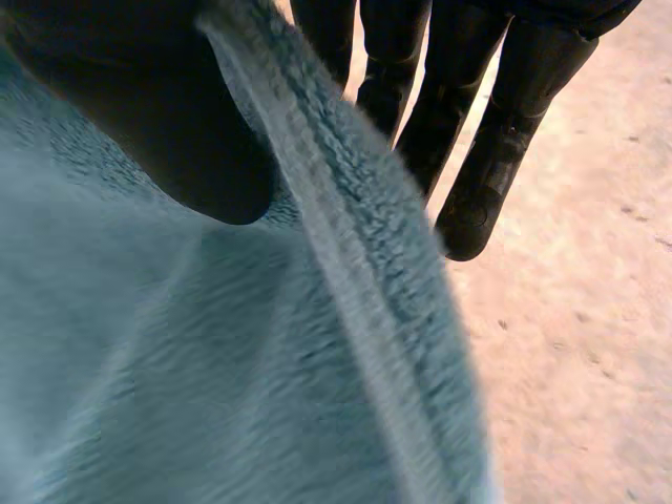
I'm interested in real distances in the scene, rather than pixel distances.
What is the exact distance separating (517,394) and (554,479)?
0.106 metres

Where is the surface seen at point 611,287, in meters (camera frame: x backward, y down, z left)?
(-0.588, 0.055, -0.400)

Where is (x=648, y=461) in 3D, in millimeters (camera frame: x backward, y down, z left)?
(-512, 266, -394)

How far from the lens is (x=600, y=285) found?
0.590m

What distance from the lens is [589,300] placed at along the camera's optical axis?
23.01 inches

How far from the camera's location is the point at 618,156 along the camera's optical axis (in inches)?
25.68

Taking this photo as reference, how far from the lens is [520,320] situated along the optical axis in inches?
23.01

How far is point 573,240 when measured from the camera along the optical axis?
2.021 feet

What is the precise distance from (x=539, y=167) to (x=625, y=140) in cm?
14.7

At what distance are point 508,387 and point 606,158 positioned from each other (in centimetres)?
40.0

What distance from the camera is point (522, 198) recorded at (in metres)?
0.647

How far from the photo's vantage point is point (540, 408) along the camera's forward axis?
21.45 inches

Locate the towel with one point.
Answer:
[210,369]

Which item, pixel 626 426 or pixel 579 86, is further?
pixel 579 86

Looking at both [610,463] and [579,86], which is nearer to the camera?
[610,463]

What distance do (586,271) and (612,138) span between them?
238 mm

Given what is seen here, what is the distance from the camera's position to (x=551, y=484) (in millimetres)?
514
